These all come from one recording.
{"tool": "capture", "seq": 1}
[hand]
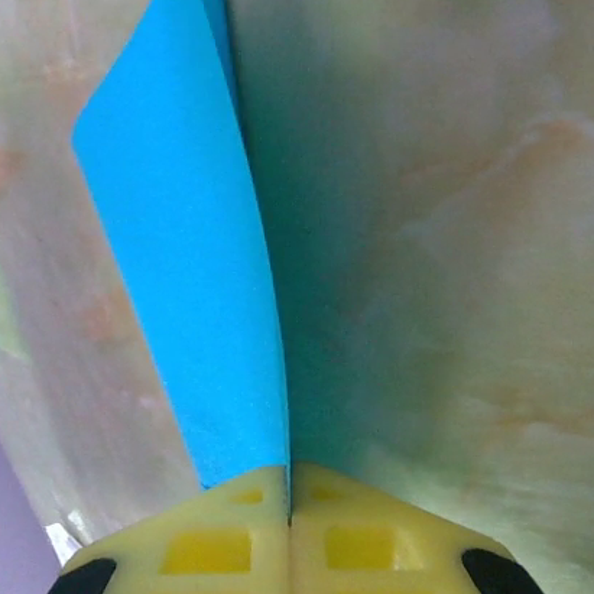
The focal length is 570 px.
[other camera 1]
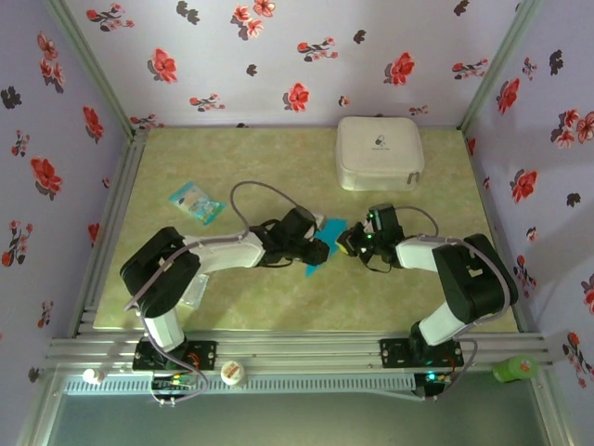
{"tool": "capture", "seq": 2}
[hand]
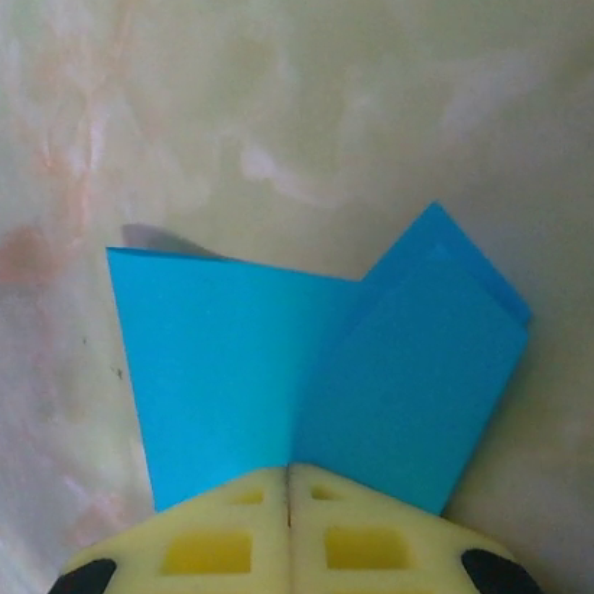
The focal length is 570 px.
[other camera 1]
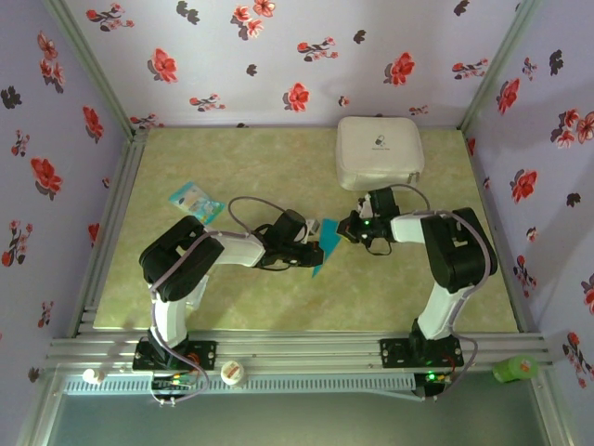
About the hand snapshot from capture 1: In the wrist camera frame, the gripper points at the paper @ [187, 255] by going up.
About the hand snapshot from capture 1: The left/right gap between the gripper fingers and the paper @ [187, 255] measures 2.2 cm left.
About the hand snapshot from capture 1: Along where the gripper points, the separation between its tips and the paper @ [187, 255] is 4.5 cm.
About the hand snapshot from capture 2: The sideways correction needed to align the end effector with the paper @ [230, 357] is 1.0 cm left.
